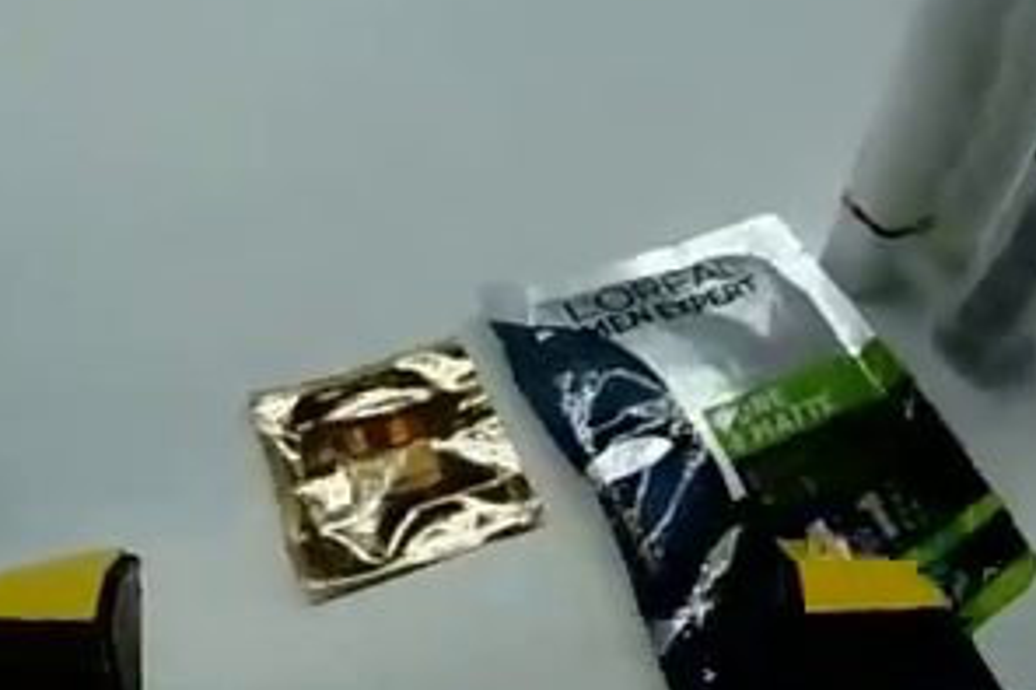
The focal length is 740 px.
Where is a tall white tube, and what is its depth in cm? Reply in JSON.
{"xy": [964, 8], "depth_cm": 14.8}
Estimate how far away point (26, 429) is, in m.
0.193
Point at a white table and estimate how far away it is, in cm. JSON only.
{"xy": [288, 50], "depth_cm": 34.3}
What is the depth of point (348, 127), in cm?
29.6
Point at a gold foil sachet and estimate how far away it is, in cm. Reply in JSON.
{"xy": [383, 464], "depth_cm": 18.8}
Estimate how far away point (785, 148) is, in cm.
28.5
